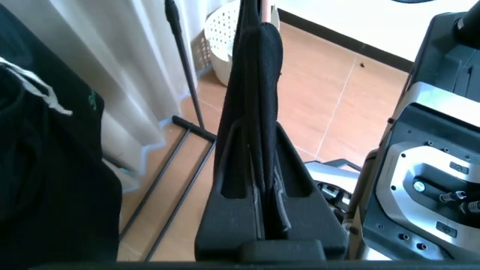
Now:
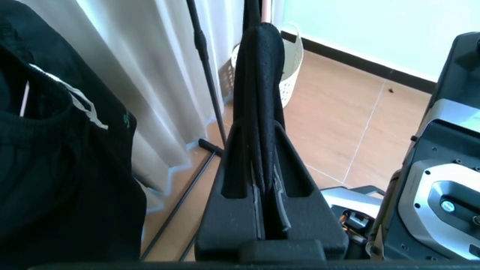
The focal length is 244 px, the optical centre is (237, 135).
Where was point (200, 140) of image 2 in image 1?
[174, 117]
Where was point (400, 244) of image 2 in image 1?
[376, 224]
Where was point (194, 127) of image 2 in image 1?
[167, 103]
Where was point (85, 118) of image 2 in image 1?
[43, 104]
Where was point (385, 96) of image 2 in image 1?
[357, 70]
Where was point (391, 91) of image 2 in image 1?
[362, 65]
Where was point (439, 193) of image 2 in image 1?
[413, 174]
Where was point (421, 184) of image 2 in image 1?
[397, 166]
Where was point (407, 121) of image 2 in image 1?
[376, 95]
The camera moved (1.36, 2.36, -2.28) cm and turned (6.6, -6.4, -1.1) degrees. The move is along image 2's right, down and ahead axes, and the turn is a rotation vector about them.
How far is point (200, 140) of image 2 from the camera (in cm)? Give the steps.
Same point in image 1: (174, 117)
Lens distortion: small
With the camera's turn undone = (174, 117) rotated by (-6.6, 6.4, 1.1) degrees = (203, 144)
Parallax in y = 144 - 140 = 4 px, too small to triangulate
Depth by eye: about 143.2 cm
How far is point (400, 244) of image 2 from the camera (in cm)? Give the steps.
Same point in image 1: (376, 224)
Lens distortion: small
With the camera's turn undone = (376, 224) rotated by (-6.6, 6.4, 1.1) degrees = (422, 269)
Parallax in y = 269 - 244 = 25 px
Pixels from centre = 269 - 135 = 134 px
Depth = (focal length * move down - pixels from centre * move ahead) / parallax = (244 * 2.36 - 134 * (-2.28)) / 25 = (575.84 - (-305.52)) / 25 = 881.36 / 25 = 35.3 cm
